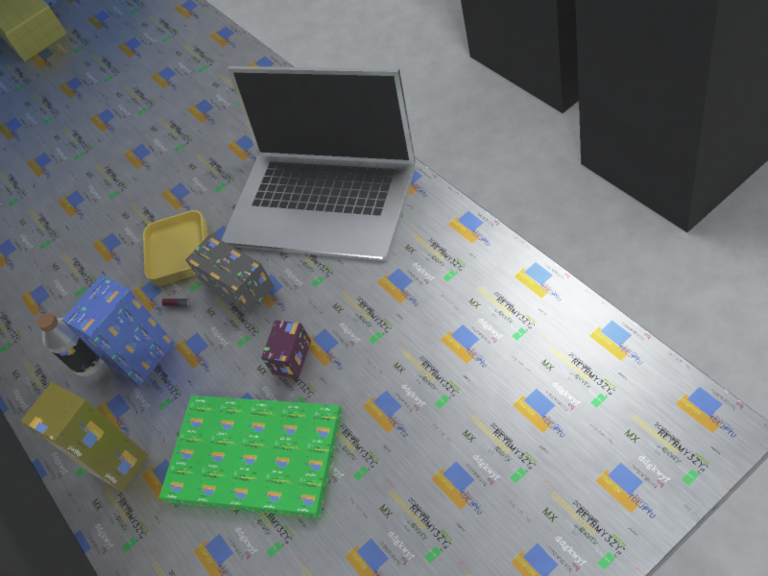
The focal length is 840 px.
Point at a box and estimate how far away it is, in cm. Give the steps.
Position in the image: (286, 348)
Edge pixels: (277, 375), (295, 323)
Span in pixels = sqrt((295 - 277)^2 + (375 - 323)^2) = 55 px
Real span ≈ 9.1 cm
Distance = focal length * real span / span in pixels = 840 * 9.1 / 55 = 139.0 cm
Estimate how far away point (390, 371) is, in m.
1.365
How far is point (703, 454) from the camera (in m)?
1.183
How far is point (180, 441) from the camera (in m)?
1.351
